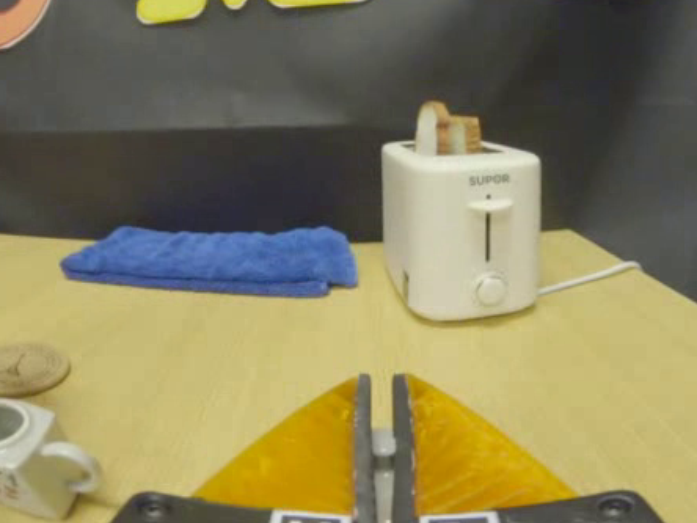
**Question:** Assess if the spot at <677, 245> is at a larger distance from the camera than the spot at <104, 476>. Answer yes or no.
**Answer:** Yes

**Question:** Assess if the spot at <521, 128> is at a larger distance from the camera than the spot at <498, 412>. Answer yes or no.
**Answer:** Yes

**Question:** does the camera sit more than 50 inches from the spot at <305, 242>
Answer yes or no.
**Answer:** No

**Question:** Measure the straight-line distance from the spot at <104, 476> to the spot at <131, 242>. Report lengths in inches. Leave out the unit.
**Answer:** 19.8

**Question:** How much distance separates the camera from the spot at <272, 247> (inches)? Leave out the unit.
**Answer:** 26.9

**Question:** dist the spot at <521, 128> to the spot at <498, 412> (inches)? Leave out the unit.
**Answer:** 18.1

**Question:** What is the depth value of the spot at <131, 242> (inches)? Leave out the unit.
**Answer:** 27.6

